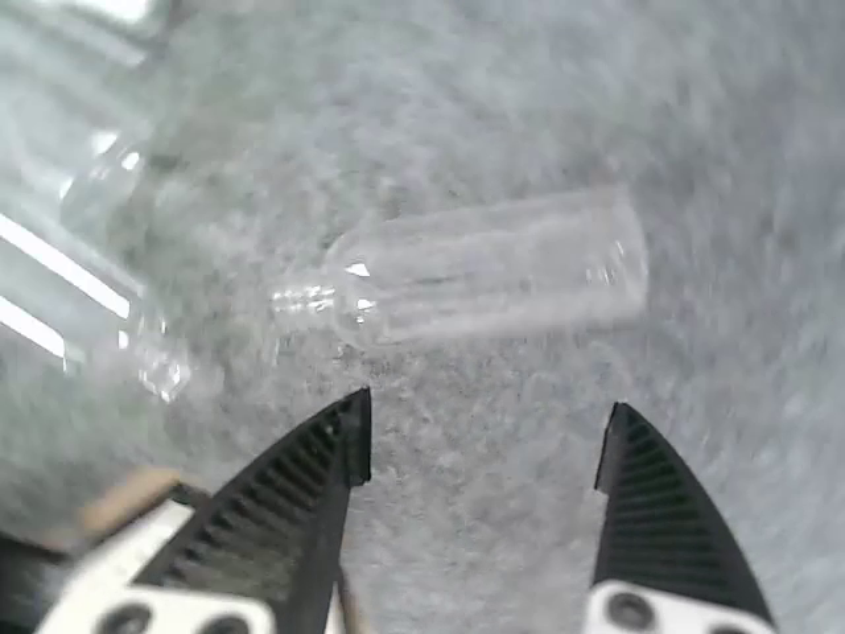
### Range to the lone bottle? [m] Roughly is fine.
~0.21 m

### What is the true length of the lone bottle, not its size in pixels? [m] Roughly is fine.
~0.14 m

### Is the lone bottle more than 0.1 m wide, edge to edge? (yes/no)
No

